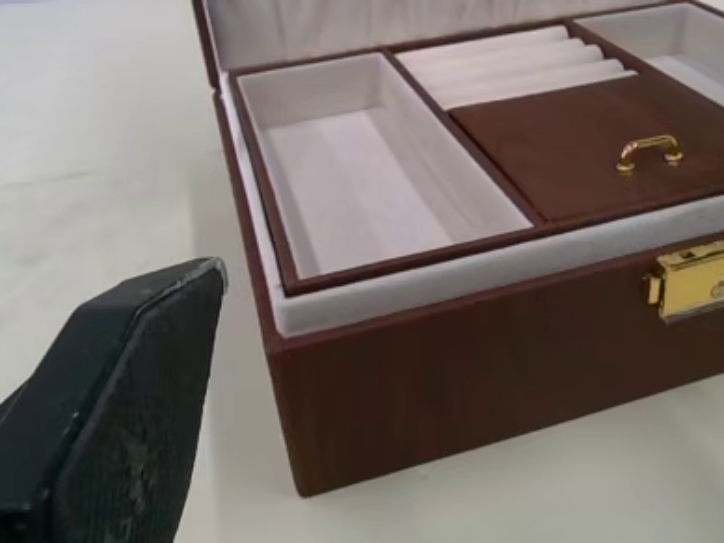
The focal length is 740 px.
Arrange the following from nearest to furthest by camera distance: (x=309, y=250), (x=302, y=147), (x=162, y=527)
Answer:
(x=162, y=527) → (x=309, y=250) → (x=302, y=147)

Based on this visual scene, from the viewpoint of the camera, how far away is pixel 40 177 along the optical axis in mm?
367

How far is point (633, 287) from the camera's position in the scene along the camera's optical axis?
0.599 ft

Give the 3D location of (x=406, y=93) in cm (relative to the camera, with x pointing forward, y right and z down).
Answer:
(27.4, 1.7, -6.8)

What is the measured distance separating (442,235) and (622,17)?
0.165m

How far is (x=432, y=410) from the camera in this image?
18.7cm

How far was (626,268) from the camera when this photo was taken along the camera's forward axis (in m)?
0.179

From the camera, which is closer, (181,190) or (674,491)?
(674,491)

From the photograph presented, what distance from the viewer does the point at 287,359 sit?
0.169 m

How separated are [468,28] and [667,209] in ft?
0.613

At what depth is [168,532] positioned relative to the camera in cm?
8.4

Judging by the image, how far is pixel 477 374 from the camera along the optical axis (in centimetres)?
18.5

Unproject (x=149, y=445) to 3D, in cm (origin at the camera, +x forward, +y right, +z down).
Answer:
(7.8, -2.1, 1.7)

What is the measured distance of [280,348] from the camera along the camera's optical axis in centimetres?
16.8

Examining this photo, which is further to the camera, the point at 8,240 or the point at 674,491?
the point at 8,240

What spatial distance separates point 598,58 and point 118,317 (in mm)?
255

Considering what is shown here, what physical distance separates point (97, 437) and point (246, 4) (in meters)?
0.277

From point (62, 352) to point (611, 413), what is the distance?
0.161m

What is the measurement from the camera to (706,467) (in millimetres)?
180

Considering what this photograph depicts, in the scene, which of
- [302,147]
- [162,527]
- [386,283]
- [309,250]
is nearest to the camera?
[162,527]

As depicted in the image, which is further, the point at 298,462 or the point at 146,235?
the point at 146,235

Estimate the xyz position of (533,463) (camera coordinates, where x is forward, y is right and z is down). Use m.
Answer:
(0.189, 0.044, 0.049)
